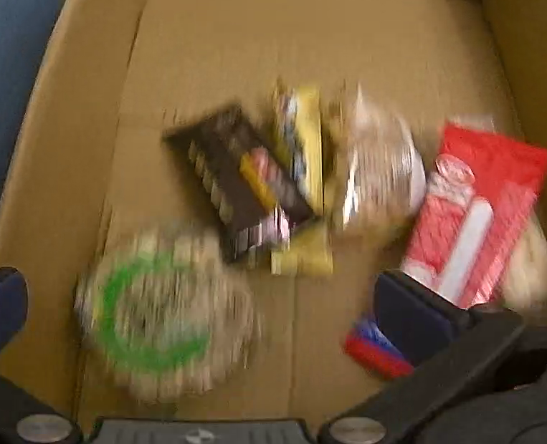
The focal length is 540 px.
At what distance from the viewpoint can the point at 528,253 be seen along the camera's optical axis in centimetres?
25.6

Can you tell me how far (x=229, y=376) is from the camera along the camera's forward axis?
0.846ft

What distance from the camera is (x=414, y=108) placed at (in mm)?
333

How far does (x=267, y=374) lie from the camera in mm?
260

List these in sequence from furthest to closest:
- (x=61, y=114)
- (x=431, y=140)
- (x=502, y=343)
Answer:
1. (x=431, y=140)
2. (x=61, y=114)
3. (x=502, y=343)

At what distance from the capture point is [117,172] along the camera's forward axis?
0.303 m

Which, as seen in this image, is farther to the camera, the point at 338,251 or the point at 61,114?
the point at 338,251

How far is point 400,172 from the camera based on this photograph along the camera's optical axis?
0.263 meters

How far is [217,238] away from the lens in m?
0.260

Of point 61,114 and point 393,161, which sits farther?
point 393,161

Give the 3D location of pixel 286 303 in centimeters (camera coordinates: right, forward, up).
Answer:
(0.7, 27.6, -4.3)

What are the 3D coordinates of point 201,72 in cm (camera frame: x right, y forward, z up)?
(-4.7, 33.7, 9.7)

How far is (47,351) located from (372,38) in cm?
28.9

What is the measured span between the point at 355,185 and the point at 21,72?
189mm

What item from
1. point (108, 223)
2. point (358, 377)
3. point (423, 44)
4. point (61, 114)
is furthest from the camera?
point (423, 44)

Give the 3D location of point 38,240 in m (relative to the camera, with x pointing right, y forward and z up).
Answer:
(-0.098, 0.208, -0.010)

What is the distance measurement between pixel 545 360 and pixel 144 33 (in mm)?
333

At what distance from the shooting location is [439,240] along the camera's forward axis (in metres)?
0.256

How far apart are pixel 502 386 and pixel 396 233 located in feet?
0.626

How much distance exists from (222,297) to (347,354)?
0.237 ft

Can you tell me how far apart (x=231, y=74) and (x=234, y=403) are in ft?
0.671

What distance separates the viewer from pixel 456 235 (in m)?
0.255

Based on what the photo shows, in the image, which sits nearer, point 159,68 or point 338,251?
point 338,251
